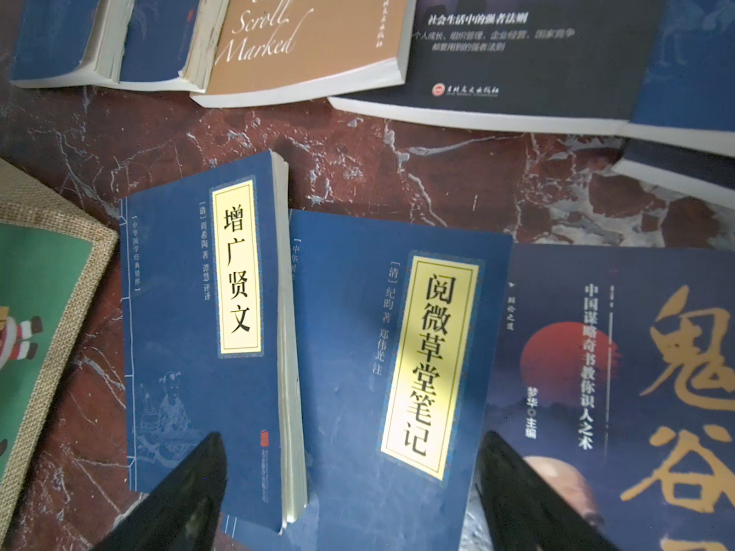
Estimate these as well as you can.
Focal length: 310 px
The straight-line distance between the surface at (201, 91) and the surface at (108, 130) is 10 cm.
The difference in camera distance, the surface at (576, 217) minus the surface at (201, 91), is -3 cm.
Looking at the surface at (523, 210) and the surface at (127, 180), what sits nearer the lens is the surface at (523, 210).
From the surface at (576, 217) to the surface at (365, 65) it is 13 cm.
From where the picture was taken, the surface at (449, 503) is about 15 cm away.
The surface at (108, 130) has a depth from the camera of 23 cm.
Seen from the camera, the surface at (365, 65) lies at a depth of 15 cm.
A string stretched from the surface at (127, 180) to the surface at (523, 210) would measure 27 cm.
